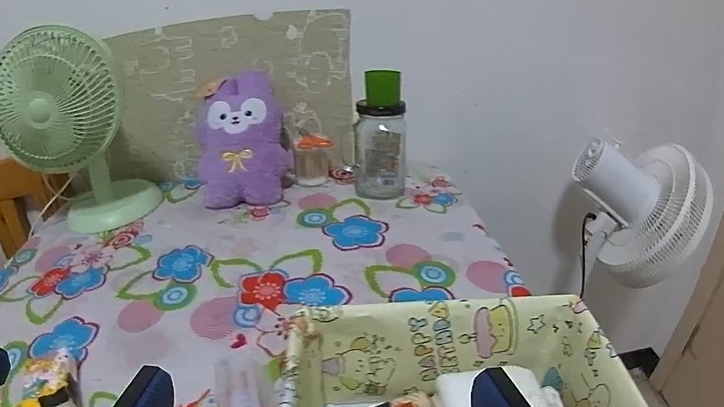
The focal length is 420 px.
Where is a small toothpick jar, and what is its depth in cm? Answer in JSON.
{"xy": [311, 160], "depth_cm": 65.3}
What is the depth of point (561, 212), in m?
0.799
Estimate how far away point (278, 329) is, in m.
0.389
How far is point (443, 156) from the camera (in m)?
0.737
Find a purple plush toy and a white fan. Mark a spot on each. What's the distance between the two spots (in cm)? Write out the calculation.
Purple plush toy: at (243, 140), depth ~ 59.3 cm
White fan: at (644, 214), depth ~ 57.4 cm
Gap across the image ~ 69.0 cm
Depth gap = 59.3 - 57.4 = 1.9 cm
Distance = sqrt(gap across the image**2 + depth gap**2) = sqrt(69.0**2 + 1.9**2) = 69.0 cm
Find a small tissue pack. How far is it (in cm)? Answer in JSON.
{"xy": [50, 391], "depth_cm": 29.0}
